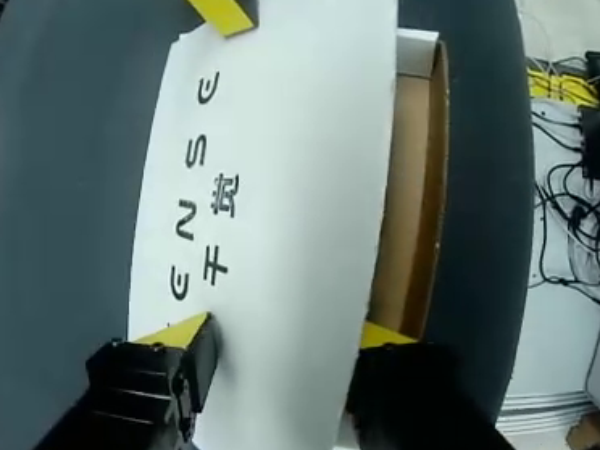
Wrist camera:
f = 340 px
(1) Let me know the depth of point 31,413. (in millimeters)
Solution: 277mm
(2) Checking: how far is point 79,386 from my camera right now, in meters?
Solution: 0.243m
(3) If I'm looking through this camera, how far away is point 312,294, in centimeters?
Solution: 9.6cm
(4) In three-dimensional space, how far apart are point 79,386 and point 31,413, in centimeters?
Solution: 16.1cm
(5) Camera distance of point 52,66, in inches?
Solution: 10.4in
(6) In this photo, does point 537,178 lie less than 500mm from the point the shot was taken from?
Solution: no
